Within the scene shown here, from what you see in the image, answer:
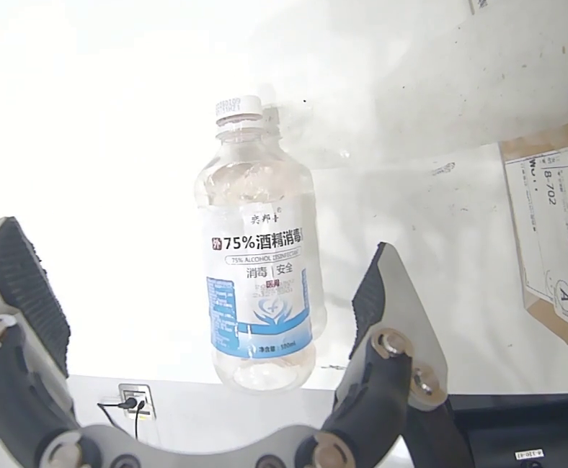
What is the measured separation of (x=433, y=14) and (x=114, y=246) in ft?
0.904

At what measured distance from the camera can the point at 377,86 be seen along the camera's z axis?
229mm

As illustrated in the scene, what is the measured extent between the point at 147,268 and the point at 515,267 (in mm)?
252

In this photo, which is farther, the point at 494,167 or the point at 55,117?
the point at 55,117

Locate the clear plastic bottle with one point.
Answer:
[262, 277]

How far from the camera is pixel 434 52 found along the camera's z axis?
221 millimetres

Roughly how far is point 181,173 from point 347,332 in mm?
167

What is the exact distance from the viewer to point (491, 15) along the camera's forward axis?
195 millimetres

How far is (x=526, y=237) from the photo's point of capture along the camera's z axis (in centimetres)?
21.4

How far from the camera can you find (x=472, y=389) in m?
0.251

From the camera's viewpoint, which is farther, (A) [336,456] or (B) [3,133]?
(B) [3,133]

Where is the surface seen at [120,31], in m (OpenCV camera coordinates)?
(-0.126, -0.161, 0.245)

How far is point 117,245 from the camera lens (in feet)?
0.896

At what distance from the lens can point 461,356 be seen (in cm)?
24.8

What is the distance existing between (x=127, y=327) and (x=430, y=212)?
0.817 ft

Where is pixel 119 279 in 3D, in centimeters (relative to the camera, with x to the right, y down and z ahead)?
(-14.1, 4.0, 27.7)

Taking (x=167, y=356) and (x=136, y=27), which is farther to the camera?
(x=167, y=356)

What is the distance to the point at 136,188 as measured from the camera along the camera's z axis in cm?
26.2
